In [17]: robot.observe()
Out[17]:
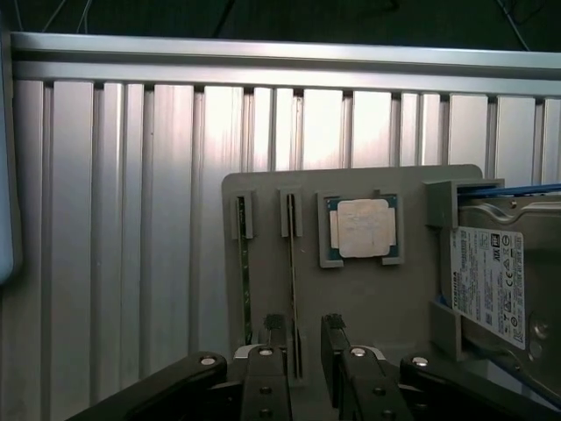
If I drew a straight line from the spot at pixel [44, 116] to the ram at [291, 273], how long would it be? approx. 23.5 cm
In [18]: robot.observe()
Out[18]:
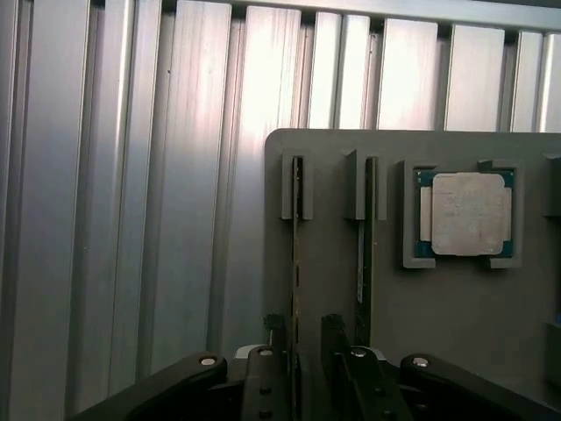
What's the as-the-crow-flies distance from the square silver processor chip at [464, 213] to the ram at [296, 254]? approx. 9.0 cm
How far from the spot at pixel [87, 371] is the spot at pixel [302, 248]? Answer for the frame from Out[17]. approx. 20.1 cm
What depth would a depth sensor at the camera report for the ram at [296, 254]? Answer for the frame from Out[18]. approx. 17.8 cm
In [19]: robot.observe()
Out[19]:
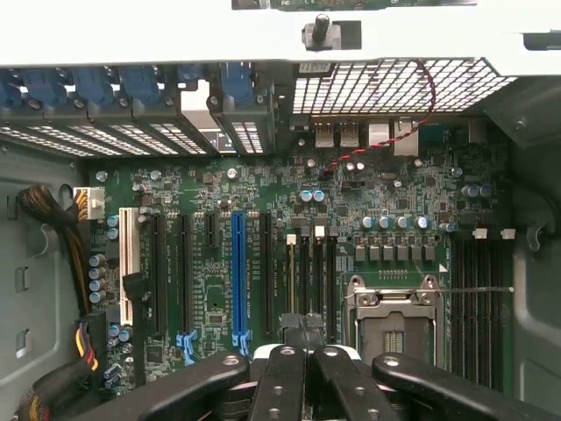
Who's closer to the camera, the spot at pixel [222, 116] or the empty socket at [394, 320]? the spot at pixel [222, 116]
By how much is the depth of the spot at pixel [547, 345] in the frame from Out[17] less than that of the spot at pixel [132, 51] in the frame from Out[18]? 3.4 cm
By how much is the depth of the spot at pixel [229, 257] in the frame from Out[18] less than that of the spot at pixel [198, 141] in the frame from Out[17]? 8.4 cm
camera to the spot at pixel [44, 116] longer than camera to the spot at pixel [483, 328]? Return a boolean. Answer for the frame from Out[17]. true
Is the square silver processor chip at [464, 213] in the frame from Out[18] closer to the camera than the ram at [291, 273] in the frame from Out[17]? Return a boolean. true
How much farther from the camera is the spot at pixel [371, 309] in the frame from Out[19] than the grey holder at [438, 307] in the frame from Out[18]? 6.5 cm
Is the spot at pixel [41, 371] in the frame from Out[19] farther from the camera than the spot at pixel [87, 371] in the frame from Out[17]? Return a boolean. false
